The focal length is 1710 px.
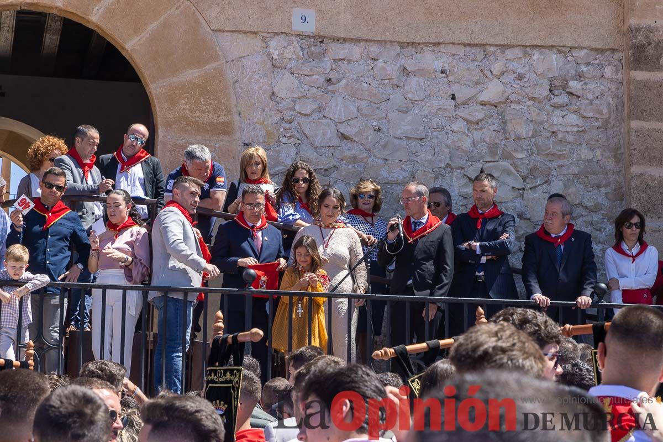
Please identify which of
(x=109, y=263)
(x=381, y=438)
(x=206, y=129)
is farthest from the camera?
(x=206, y=129)

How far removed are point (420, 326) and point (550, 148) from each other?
13.1ft

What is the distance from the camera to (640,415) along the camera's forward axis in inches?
203

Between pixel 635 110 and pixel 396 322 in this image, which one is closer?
pixel 396 322

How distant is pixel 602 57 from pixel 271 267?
552cm

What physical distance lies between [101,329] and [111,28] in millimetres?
5568

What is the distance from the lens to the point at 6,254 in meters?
11.8

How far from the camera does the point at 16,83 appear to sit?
1028 inches

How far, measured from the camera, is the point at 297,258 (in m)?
12.4

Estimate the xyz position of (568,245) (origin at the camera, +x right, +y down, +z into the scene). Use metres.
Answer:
(2.00, 0.20, 14.42)

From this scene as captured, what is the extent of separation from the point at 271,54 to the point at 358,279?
147 inches

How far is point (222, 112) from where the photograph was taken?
52.2 ft

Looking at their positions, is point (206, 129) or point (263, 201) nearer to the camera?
point (263, 201)

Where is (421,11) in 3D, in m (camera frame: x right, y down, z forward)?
(0.87, -2.03, 16.64)

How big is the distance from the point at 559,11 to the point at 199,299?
5.91 m

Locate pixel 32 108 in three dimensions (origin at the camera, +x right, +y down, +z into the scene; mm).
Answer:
(-4605, -1734, 26375)

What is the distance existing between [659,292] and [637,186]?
1.98m

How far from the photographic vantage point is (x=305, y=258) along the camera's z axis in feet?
40.7

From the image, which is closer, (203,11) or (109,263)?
(109,263)

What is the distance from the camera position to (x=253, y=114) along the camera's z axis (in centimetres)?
1602

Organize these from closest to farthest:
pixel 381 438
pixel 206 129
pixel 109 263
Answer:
pixel 381 438 → pixel 109 263 → pixel 206 129

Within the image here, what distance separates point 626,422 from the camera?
16.9 ft

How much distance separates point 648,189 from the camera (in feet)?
54.1
